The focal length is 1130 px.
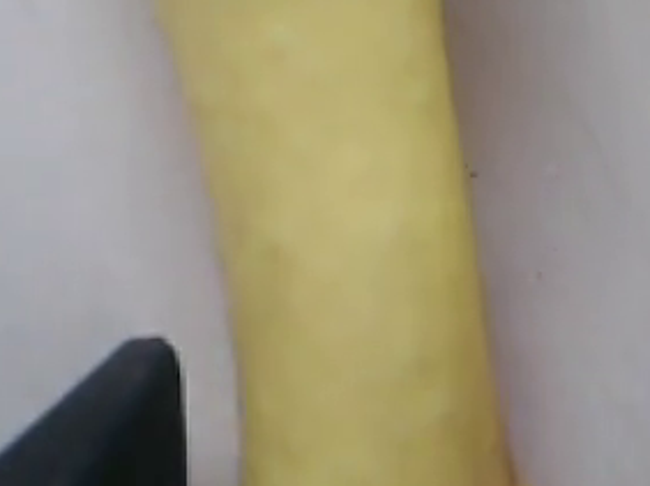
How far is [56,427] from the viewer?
0.101 meters

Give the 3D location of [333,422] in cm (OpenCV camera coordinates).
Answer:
(0.1, 1.6, 10.5)

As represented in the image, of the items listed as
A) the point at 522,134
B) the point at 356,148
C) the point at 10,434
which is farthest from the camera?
the point at 522,134

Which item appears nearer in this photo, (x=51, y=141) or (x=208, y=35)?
(x=208, y=35)

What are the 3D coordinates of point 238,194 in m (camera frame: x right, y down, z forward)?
(-0.008, -0.005, 0.108)

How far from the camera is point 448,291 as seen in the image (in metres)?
0.106

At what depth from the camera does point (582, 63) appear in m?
0.172

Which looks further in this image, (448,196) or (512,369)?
(512,369)

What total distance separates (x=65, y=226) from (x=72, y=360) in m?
0.017

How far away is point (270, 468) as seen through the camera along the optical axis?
0.108 m

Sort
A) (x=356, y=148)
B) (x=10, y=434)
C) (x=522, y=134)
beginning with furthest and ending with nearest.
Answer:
(x=522, y=134), (x=10, y=434), (x=356, y=148)

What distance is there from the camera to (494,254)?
162mm

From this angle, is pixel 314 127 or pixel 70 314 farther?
pixel 70 314

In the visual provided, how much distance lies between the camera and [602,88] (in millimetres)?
171

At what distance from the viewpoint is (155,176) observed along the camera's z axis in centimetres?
15.5

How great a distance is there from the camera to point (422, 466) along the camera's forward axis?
10.4cm

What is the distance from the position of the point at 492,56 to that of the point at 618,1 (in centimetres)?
2.5

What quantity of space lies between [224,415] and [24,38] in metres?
0.057

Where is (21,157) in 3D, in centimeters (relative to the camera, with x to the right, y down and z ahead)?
(-3.9, -1.1, 15.2)

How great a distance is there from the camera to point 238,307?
11.1cm

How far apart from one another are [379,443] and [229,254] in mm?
23

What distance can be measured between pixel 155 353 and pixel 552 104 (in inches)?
3.17
